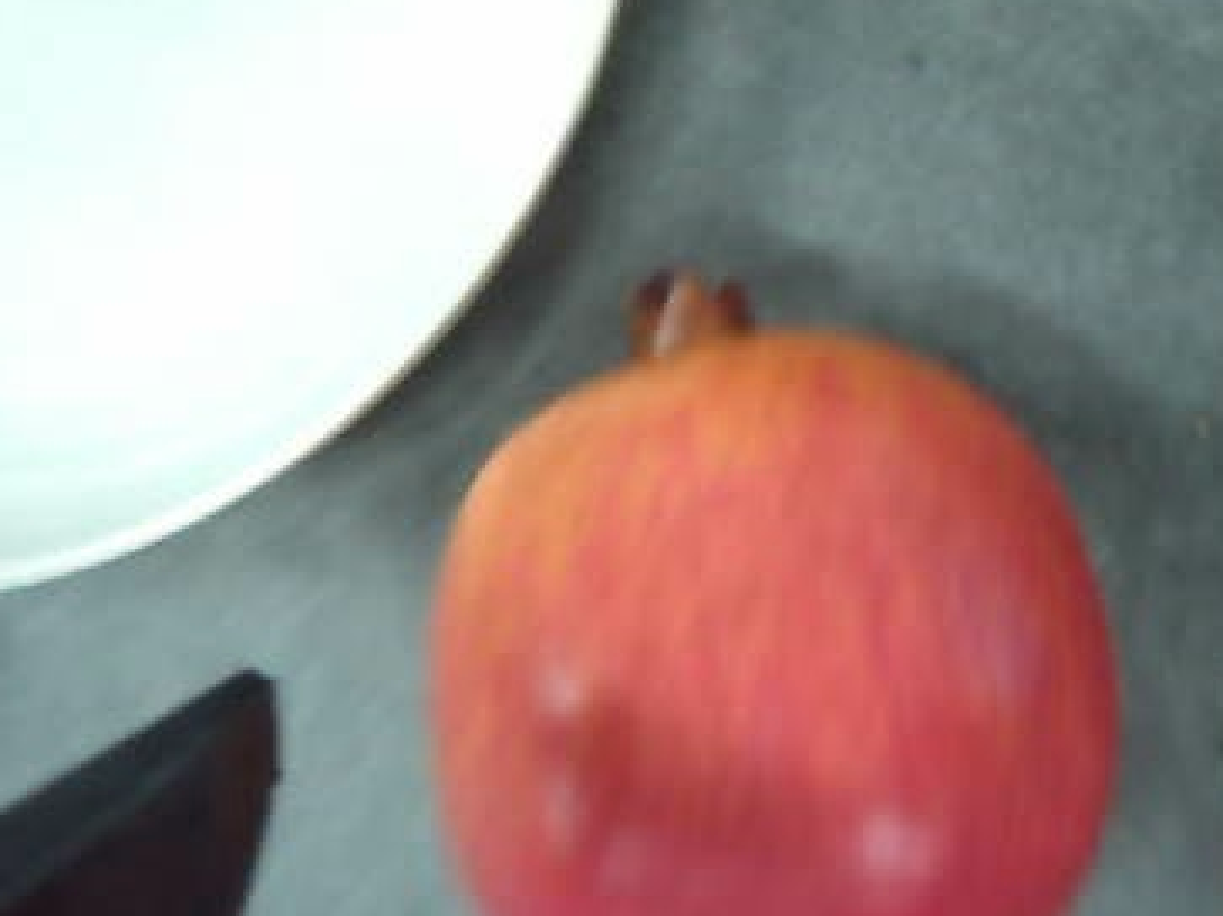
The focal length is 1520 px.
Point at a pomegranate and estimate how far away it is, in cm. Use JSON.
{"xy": [776, 678], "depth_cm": 14.2}
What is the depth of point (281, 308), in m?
0.223
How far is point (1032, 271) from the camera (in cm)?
21.7
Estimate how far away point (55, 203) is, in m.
0.240
